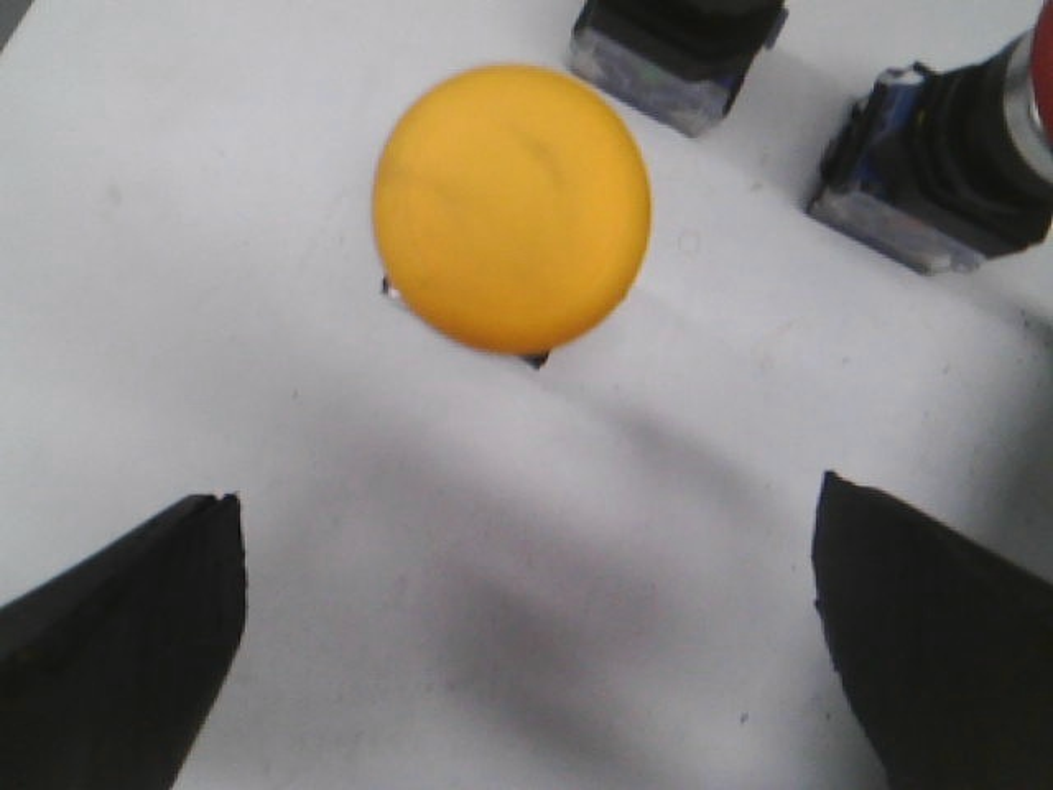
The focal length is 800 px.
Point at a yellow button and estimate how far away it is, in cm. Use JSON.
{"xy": [514, 196], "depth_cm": 10.7}
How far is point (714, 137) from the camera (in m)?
0.19
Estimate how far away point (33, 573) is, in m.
0.17
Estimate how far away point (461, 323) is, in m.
0.11
